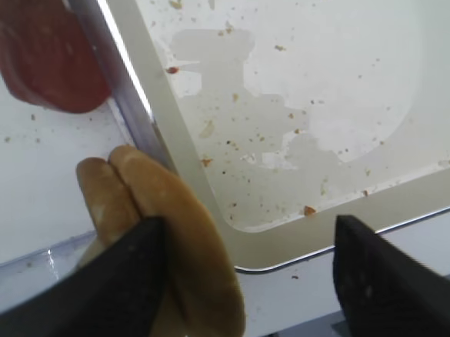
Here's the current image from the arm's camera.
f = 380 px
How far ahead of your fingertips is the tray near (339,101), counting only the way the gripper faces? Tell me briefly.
9 cm from the fingertips.
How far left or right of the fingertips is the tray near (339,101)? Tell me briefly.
5 cm right, approximately.
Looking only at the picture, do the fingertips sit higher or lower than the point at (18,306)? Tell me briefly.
In the picture, the fingertips appear higher than the point at (18,306).
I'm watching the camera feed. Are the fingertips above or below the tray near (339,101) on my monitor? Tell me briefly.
The fingertips appear below the tray near (339,101) in the picture.
